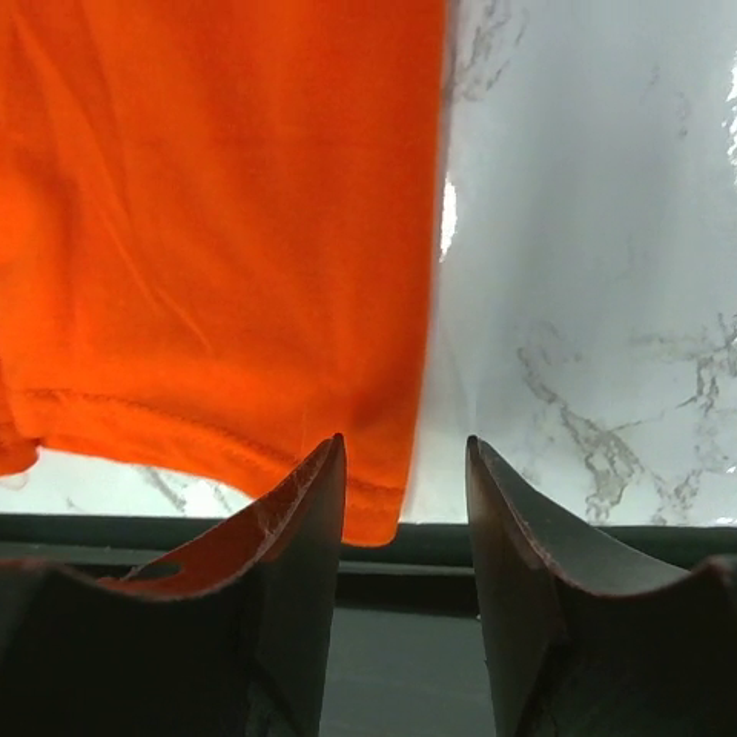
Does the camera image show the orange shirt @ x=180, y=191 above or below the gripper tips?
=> In the camera image, the orange shirt @ x=180, y=191 is above the gripper tips.
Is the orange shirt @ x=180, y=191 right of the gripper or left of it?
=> For the orange shirt @ x=180, y=191, it's left.
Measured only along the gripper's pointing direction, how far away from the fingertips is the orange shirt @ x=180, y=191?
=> The orange shirt @ x=180, y=191: 4.6 cm.
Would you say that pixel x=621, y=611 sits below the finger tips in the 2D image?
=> Yes.
